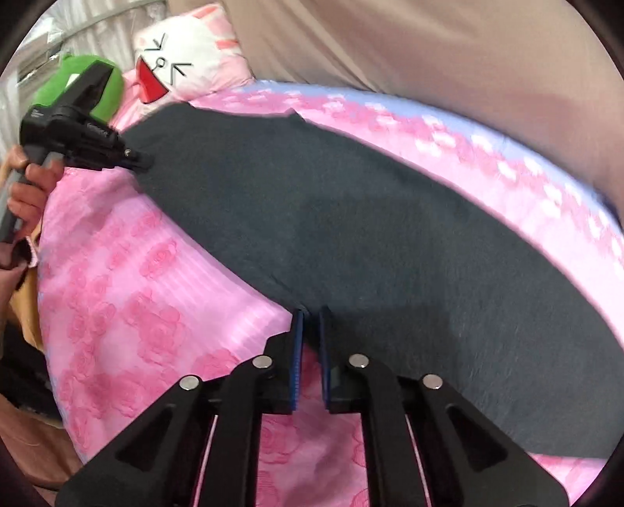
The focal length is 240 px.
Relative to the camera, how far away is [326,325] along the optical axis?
0.105 metres

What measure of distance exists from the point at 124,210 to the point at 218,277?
7.22 inches

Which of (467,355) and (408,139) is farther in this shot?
(408,139)

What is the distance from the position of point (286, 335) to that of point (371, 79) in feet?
1.794

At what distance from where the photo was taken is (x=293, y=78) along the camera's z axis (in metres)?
0.537

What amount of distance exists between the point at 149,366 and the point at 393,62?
1.853ft

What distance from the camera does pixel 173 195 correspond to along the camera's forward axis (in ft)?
0.690

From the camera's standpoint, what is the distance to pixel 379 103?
39.8 centimetres

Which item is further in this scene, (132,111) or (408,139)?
(132,111)

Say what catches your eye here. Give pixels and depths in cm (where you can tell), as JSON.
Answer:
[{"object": "white cartoon-face pillow", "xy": [183, 66], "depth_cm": 45.5}, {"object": "green plush toy", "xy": [116, 88]}, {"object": "pink rose-patterned sheet", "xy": [129, 296], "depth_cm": 15.1}]

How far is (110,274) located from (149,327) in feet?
0.267

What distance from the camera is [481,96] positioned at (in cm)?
27.6

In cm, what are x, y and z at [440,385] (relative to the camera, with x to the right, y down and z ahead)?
(4.3, 4.2, 6.2)

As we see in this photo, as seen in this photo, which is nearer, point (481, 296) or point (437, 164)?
point (481, 296)

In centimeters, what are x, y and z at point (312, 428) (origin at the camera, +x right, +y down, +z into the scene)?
(0.1, 8.5, 9.7)

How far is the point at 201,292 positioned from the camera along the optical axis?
0.489 ft

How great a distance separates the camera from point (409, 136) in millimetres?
304

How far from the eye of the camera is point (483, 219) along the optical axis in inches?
7.17
